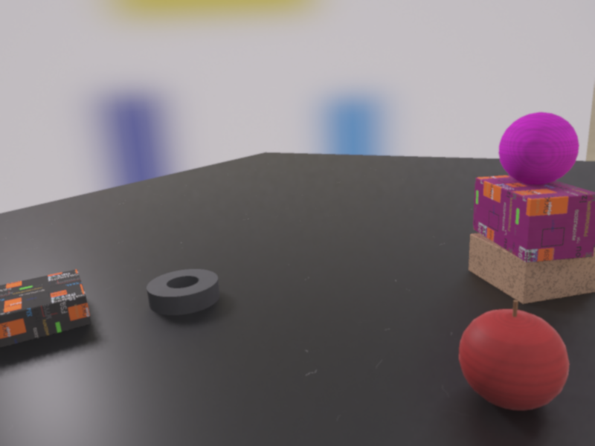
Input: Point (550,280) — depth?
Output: About 42.5 cm.
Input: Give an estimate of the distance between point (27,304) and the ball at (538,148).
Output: About 46.7 cm.
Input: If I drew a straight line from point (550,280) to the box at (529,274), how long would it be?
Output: About 2.3 cm.
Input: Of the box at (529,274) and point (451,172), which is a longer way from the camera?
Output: Point (451,172).
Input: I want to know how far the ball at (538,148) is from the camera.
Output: About 40.9 cm.
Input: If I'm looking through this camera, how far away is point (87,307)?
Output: About 43.0 cm.
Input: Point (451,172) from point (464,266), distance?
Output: About 57.8 cm.
